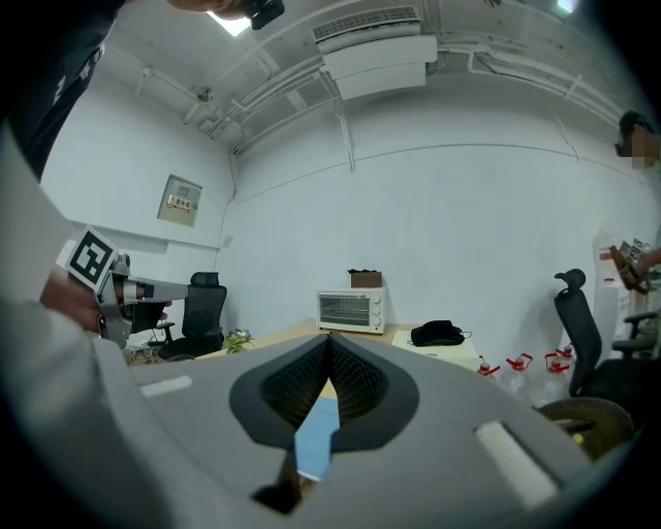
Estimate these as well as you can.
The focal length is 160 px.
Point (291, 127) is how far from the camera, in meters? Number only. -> 1.680
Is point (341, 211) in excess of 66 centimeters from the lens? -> yes
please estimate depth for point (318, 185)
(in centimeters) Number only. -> 138.1
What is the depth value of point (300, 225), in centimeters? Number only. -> 140.8
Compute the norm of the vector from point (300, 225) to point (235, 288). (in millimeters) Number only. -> 1129
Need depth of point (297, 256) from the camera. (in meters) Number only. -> 1.375
